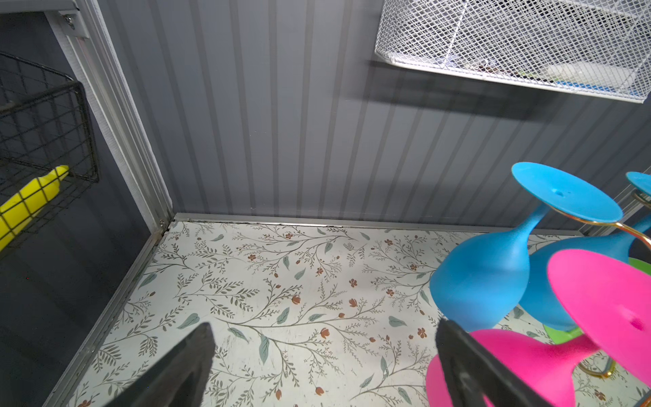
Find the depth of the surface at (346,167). 516 millimetres
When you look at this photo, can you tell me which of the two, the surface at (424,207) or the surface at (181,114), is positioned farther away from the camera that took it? the surface at (424,207)
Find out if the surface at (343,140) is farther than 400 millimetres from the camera yes
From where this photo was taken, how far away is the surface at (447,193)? 582 millimetres
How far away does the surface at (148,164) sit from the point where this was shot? 464 millimetres
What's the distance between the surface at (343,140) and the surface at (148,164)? 404 millimetres
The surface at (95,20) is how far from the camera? 328 millimetres
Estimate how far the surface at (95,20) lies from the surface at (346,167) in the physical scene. 456 millimetres
